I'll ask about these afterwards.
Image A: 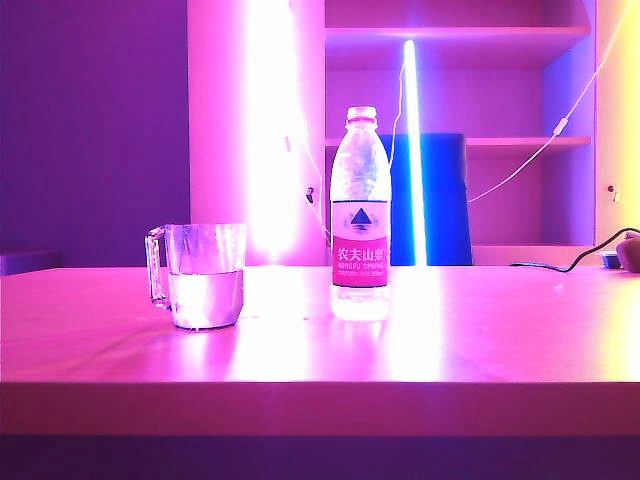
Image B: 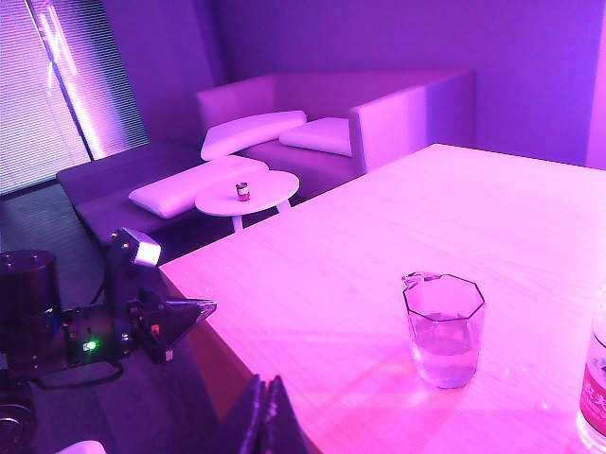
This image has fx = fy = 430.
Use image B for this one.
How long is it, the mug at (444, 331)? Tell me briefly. Roughly 5 in.
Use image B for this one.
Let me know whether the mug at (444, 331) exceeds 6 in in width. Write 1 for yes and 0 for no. 0
